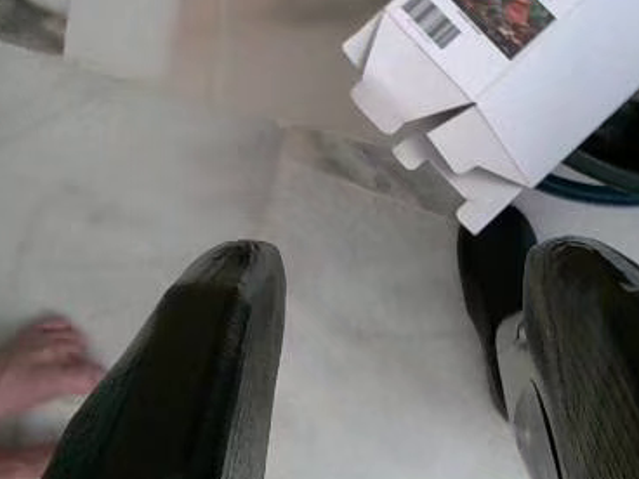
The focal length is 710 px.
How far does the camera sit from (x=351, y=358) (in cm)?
66.2

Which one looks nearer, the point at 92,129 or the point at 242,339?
the point at 242,339

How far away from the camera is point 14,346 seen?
732 millimetres

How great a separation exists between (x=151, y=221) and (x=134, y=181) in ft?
0.14

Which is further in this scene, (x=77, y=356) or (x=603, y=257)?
(x=77, y=356)

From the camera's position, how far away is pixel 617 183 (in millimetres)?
365

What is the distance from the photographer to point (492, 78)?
1.016ft

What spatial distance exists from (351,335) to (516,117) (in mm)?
379

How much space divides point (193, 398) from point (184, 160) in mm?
654

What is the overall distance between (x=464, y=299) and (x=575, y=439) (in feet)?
1.86

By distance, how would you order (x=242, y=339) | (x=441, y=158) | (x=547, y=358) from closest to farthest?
(x=242, y=339)
(x=547, y=358)
(x=441, y=158)

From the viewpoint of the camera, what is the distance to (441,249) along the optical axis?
641 mm

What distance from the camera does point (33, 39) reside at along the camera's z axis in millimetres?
739

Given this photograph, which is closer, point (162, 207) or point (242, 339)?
point (242, 339)

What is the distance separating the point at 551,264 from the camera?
0.313 feet

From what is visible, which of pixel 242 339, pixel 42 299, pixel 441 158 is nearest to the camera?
pixel 242 339

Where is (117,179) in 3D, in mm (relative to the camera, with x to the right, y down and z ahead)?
(-202, -61, 719)

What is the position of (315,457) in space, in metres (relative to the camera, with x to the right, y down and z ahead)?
(-0.003, 0.203, 0.672)

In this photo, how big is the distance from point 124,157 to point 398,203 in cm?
28.1

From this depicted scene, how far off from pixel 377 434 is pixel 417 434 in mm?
37

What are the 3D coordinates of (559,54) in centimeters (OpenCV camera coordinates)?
(10.7, -8.3, 30.7)

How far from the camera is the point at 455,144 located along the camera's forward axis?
329mm

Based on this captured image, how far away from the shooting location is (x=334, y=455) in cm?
66.8
